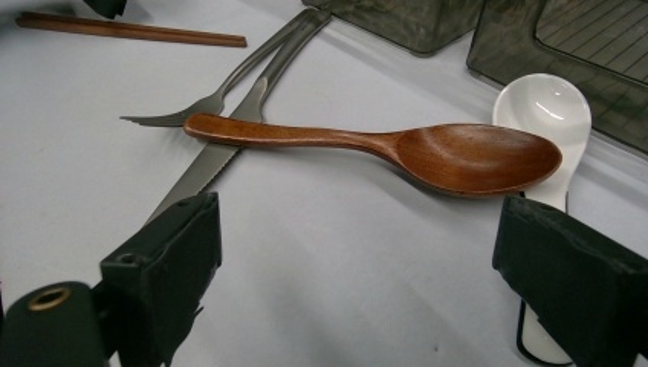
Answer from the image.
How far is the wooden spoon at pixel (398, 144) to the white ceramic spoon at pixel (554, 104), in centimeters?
around 8.3 centimeters

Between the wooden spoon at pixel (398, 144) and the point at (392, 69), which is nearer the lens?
the wooden spoon at pixel (398, 144)

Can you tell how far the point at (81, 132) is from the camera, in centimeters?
around 21.2 centimeters

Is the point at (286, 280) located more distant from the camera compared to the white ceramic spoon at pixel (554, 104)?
no

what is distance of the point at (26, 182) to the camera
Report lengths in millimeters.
around 187 millimeters

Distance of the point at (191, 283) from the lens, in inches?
around 2.9 inches

